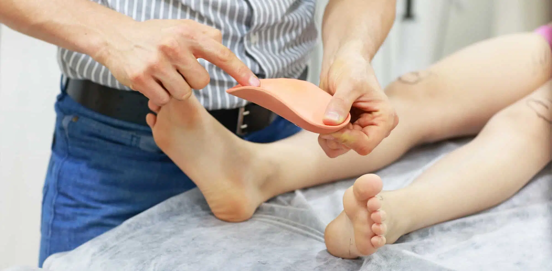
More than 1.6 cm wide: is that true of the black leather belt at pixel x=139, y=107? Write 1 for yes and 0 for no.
1
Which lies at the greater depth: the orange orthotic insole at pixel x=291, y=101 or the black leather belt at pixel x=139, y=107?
black leather belt
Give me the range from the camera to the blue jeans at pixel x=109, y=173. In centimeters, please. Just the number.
101.2
